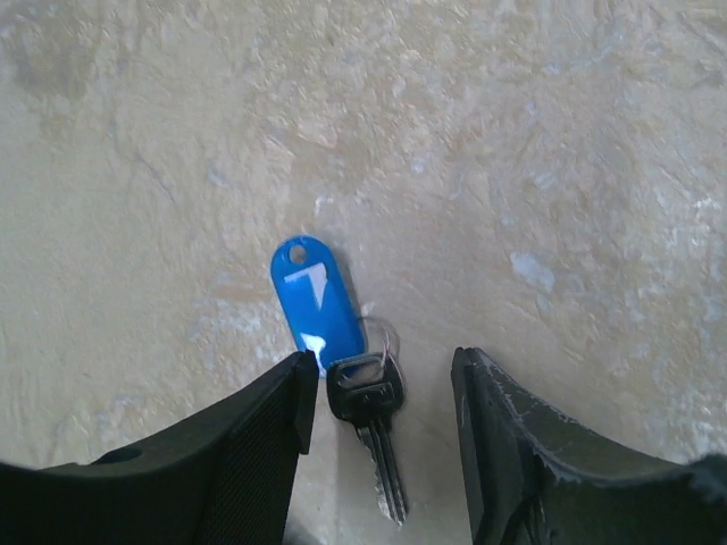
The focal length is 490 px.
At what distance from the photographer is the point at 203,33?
197mm

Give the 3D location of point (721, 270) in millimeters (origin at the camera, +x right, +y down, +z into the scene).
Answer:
(106, -1, 134)

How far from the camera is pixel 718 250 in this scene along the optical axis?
0.135 meters

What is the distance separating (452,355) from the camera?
0.505 ft

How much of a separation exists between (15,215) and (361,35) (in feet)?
0.512

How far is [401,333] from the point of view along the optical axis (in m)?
0.160

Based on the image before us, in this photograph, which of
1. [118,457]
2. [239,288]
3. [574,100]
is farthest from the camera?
[239,288]

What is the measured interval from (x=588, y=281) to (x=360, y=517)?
0.104 meters

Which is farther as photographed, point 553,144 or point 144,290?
point 144,290

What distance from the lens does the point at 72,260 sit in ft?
0.656

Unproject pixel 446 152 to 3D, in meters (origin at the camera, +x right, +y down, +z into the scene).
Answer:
(0.028, -0.040, 0.163)

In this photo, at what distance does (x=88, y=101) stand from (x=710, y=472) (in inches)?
9.34

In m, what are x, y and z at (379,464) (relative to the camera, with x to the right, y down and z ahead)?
(0.006, 0.061, 0.155)

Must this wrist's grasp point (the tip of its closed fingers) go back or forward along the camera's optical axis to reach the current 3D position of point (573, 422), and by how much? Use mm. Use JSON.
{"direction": "back", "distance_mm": 59}

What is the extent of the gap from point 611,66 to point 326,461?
0.159 metres

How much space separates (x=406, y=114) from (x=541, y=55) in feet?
0.161

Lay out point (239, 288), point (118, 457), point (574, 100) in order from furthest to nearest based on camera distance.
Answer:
1. point (239, 288)
2. point (574, 100)
3. point (118, 457)

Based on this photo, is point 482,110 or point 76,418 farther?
point 76,418

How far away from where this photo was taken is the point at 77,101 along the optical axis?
210 millimetres

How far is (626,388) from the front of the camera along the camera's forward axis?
138 mm

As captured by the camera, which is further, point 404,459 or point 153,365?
point 153,365

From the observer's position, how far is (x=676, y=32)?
0.147m

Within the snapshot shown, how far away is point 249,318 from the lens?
176 mm

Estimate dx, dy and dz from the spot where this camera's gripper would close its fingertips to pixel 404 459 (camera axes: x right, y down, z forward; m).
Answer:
(0.005, 0.034, 0.006)

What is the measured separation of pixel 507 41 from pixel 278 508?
156 mm

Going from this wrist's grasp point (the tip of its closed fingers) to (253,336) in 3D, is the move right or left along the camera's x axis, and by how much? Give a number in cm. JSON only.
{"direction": "left", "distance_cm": 4.5}

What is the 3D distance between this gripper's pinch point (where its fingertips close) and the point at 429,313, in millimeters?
21
